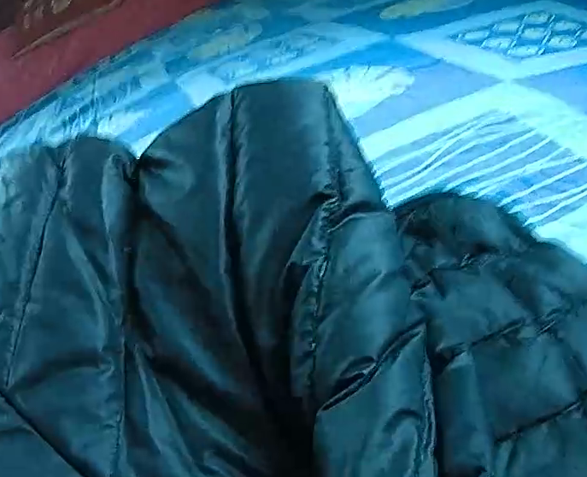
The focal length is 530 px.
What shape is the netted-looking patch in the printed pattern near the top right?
It is roughly diamond-shaped.
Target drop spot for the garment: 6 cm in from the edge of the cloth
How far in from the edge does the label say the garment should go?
6 cm
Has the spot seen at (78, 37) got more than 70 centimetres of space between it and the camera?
Yes
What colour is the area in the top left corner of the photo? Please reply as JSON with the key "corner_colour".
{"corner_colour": "dark red"}
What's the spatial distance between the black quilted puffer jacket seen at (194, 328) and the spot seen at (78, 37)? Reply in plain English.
Straight line: 133.7 centimetres.
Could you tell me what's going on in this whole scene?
A dark, shiny quilted puffer garment lies bunched up across the lower part of the view. Beneath it is a cloth printed in blue and white, and a dark red area shows in the top left corner.
